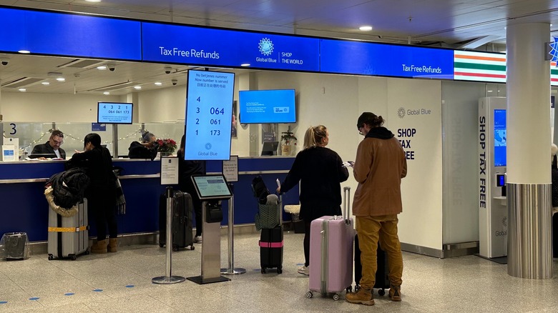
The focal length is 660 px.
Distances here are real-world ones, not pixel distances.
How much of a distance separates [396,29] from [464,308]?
10.9 feet

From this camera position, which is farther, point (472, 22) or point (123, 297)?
point (472, 22)

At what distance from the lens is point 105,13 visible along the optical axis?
6.43 meters

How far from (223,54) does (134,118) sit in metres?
15.7

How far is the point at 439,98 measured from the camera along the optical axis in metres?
7.70

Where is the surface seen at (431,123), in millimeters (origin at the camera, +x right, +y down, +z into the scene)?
(1809, -386, 7816)

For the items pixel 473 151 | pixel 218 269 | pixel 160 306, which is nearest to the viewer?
pixel 160 306

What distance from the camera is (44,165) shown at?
7906 mm

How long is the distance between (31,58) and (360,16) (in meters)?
7.57

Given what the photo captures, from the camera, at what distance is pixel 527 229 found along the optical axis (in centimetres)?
671

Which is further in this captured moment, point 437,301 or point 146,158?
point 146,158

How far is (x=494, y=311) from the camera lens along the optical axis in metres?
5.27

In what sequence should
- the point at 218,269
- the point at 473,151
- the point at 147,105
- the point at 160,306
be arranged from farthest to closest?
the point at 147,105
the point at 473,151
the point at 218,269
the point at 160,306

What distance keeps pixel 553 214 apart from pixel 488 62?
2032 millimetres

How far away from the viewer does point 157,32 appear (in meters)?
5.28

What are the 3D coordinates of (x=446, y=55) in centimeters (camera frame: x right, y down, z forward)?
(176, -106, 692)

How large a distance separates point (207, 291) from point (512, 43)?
392cm

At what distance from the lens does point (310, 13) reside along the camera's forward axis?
639cm

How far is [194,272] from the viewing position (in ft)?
22.3

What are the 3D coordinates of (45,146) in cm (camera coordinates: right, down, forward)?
(-349, -14, 988)

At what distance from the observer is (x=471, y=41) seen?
26.5ft

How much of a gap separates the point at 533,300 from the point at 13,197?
5793mm

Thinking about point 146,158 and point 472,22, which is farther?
point 146,158
